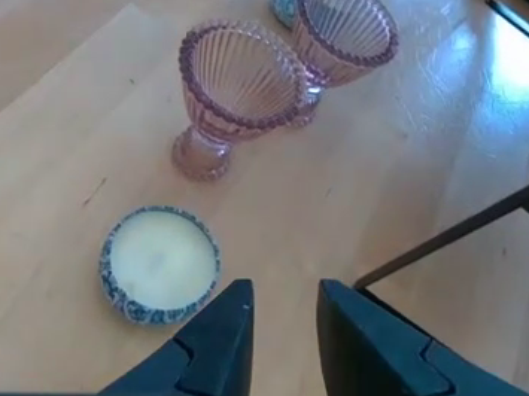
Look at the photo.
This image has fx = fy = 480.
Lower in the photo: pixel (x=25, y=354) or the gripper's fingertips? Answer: Pixel (x=25, y=354).
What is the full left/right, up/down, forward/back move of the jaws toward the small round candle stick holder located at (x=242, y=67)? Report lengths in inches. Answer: Left by 0.3 inches, then up by 1.6 inches, then forward by 7.4 inches.
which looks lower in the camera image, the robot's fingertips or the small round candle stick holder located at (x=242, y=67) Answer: The robot's fingertips.
